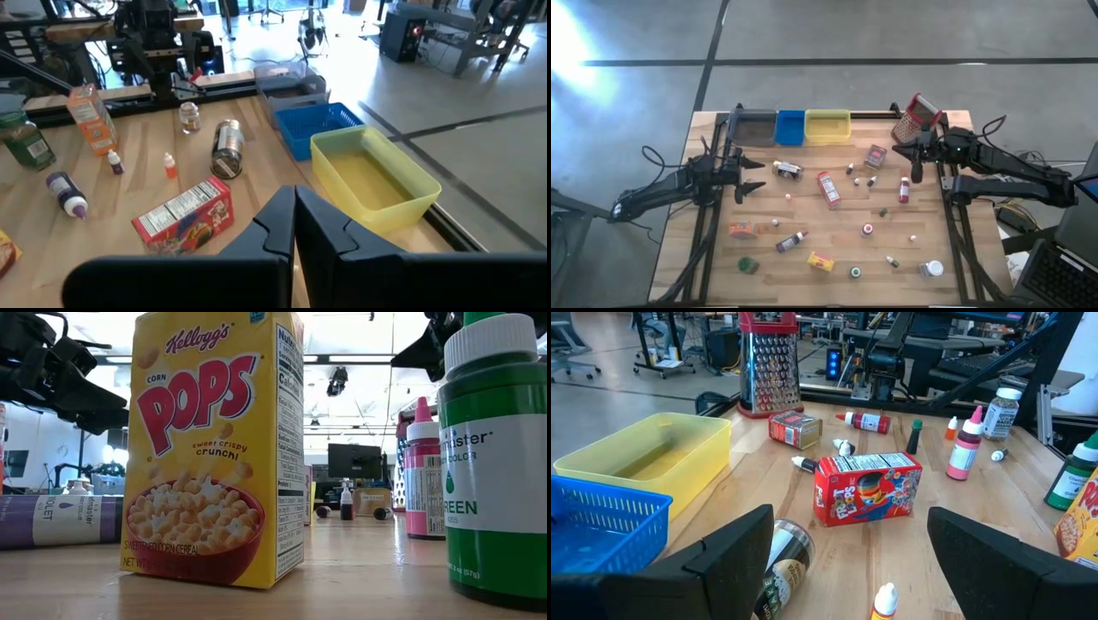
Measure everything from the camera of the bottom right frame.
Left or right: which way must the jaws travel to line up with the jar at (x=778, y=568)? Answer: left
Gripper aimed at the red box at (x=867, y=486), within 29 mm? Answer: no
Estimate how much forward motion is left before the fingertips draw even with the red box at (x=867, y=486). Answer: about 17.8 cm
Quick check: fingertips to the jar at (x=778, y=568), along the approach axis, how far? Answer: about 7.7 cm
